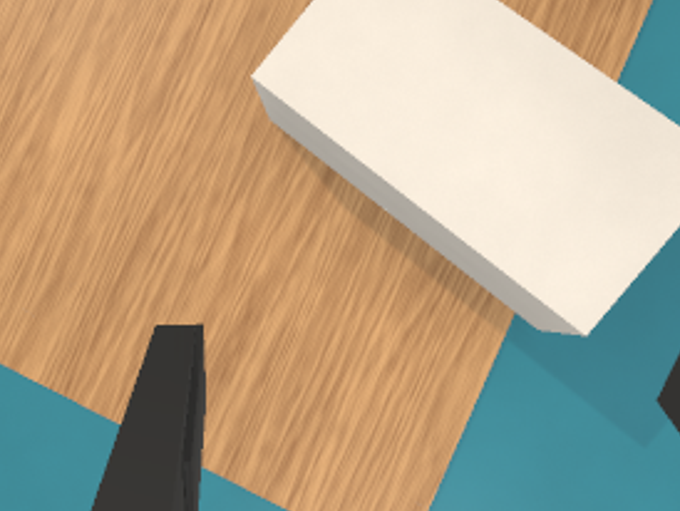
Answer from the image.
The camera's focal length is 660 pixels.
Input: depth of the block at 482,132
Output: around 8.1 inches
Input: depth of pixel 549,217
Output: around 8.0 inches
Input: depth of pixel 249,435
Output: around 9.8 inches
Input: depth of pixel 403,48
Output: around 8.2 inches
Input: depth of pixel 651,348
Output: around 9.9 inches
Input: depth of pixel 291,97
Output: around 8.2 inches
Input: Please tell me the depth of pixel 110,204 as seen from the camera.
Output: around 10.1 inches
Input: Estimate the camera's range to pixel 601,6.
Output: around 10.2 inches
